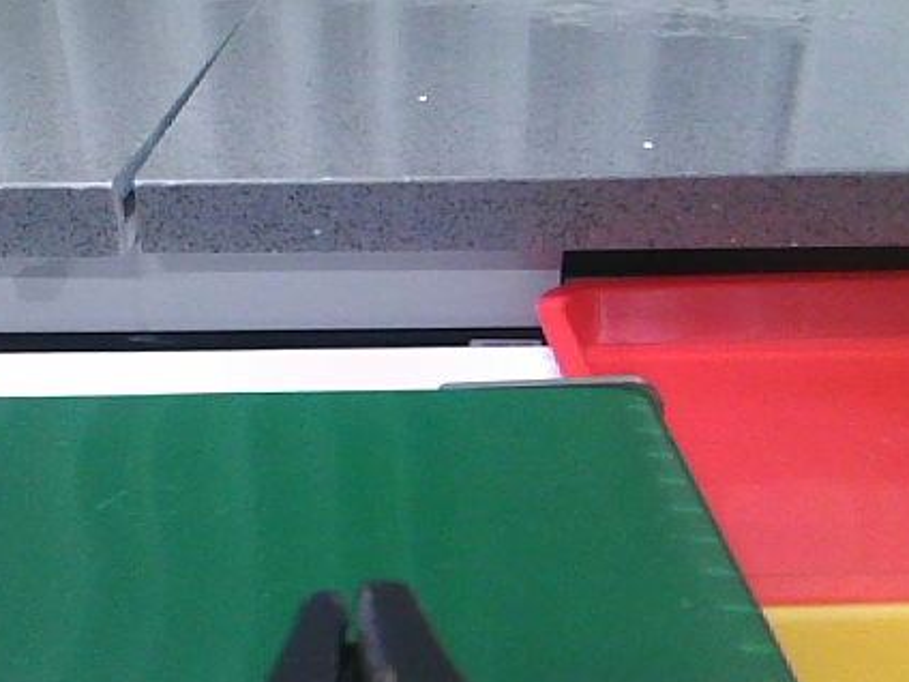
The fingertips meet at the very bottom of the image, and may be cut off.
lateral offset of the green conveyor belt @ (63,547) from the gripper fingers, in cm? left 8.6 centimetres
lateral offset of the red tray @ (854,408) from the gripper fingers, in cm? right 23.3 centimetres
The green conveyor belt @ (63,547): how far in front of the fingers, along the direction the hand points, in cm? approximately 17.2 centimetres
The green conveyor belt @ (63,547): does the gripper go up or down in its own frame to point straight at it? down
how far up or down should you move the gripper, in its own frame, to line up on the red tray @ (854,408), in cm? down 11.5 centimetres
